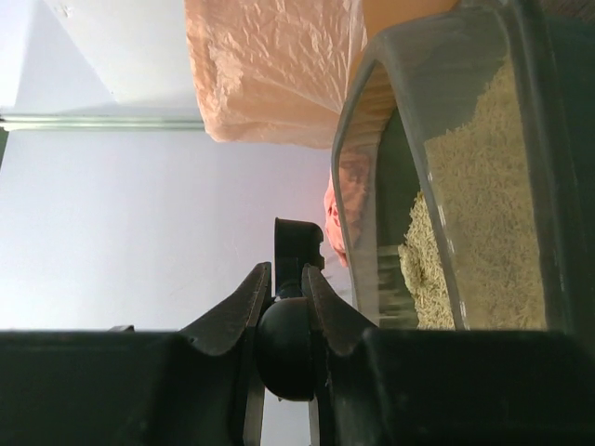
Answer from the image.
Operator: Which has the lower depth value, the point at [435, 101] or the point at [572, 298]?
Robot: Of the two, the point at [435, 101] and the point at [572, 298], the one nearest the camera is the point at [572, 298].
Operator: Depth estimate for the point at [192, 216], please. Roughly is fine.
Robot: The range from the camera to the point at [192, 216] is 95 cm.
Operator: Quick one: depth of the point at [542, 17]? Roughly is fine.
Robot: In this image, the depth of the point at [542, 17] is roughly 15 cm.
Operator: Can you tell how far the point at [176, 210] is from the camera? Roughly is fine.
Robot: In this image, the depth of the point at [176, 210] is roughly 96 cm.
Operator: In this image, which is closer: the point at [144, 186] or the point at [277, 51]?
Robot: In this photo, of the point at [144, 186] and the point at [277, 51], the one closer to the camera is the point at [277, 51].
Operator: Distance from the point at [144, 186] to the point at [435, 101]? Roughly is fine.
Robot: Going straight from the point at [435, 101] to the point at [144, 186] covers 93 cm.
